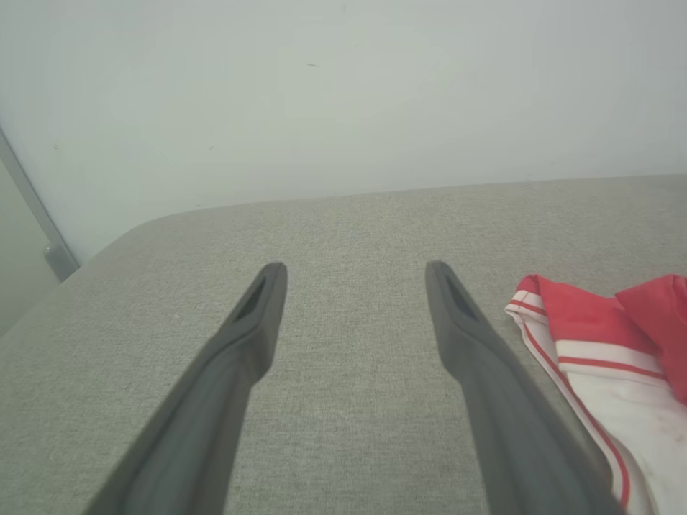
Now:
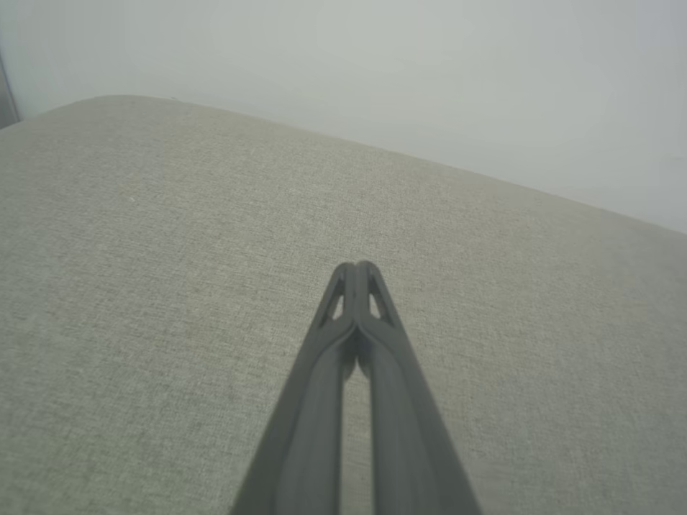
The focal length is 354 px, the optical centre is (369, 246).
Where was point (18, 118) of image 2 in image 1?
[77, 264]
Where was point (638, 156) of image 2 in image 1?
[650, 110]
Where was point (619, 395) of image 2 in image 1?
out of view
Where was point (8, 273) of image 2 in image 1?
[87, 415]
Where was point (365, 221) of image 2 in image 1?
[386, 272]
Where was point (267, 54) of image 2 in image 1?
[265, 142]
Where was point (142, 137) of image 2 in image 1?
[175, 255]
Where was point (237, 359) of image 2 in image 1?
[294, 446]
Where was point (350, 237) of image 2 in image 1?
[375, 291]
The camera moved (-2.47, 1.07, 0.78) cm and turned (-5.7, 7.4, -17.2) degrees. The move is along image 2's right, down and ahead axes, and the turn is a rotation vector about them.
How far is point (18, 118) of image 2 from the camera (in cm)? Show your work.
Same point in image 1: (77, 264)
Lens distortion: too large to triangulate
Estimated depth ≈ 69.2 cm
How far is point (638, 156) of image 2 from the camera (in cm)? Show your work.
Same point in image 1: (650, 110)
Lens distortion: too large to triangulate
Estimated depth ≈ 62.7 cm
